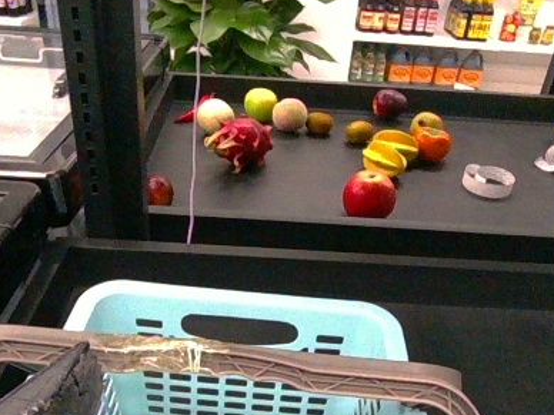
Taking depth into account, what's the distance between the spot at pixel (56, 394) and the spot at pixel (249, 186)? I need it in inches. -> About 41.6 inches.
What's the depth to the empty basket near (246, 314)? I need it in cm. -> About 52.6 centimeters.
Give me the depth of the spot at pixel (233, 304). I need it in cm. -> Approximately 52.5 centimeters.
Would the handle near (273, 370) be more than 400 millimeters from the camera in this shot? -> no
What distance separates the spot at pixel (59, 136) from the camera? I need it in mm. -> Estimated at 916 millimeters.
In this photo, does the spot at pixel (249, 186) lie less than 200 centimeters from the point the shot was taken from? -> yes
